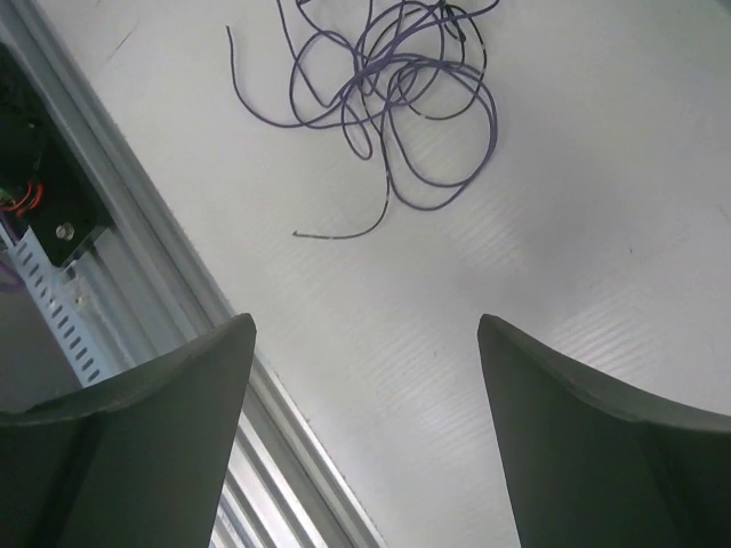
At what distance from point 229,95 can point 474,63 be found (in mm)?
167

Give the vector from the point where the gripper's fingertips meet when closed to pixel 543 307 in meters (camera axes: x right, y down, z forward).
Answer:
(0.100, -0.002, 0.099)

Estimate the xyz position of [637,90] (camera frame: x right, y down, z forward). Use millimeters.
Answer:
(139, -97, 226)

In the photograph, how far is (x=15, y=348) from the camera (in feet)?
1.321

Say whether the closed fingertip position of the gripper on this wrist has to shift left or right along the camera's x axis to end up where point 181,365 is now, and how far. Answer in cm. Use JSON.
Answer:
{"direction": "left", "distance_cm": 4.0}

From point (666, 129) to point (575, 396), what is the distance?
20.4cm

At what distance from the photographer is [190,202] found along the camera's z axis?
32.5cm

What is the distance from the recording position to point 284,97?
0.961 feet

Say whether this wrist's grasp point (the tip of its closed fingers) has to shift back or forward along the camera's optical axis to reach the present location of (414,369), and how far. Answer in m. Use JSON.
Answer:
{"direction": "forward", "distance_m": 0.126}

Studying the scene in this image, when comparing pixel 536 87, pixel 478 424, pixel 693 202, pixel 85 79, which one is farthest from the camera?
pixel 85 79

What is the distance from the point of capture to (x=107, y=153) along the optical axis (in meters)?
0.348

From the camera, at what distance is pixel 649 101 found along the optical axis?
8.83 inches

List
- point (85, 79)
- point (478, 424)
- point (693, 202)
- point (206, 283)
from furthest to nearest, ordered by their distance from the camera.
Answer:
point (85, 79), point (206, 283), point (478, 424), point (693, 202)

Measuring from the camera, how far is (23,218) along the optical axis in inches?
14.80

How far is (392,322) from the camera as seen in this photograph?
0.278 meters

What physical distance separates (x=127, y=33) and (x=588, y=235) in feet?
1.166

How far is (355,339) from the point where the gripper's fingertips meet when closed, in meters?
0.140

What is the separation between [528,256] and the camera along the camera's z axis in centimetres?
24.9

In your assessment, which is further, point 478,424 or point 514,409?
point 478,424

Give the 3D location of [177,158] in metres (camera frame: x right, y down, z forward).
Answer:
(-0.139, -0.090, 0.326)

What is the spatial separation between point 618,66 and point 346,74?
0.152 meters

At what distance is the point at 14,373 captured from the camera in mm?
406

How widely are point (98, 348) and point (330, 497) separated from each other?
22.6cm

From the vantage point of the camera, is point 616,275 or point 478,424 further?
point 478,424

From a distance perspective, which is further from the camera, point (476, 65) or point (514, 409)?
point (476, 65)

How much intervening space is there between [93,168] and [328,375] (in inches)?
9.91

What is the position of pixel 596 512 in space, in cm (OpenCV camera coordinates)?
(3.9, 3.9, 7.4)
